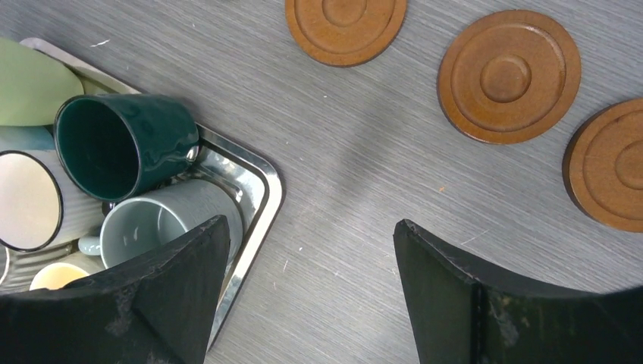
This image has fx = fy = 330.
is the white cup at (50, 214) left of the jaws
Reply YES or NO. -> YES
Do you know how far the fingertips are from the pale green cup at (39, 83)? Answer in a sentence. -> The separation between the fingertips and the pale green cup at (39, 83) measures 0.324 m.
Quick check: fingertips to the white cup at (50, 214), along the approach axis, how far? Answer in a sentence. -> The approach-axis offset between the TCP and the white cup at (50, 214) is 0.076 m.
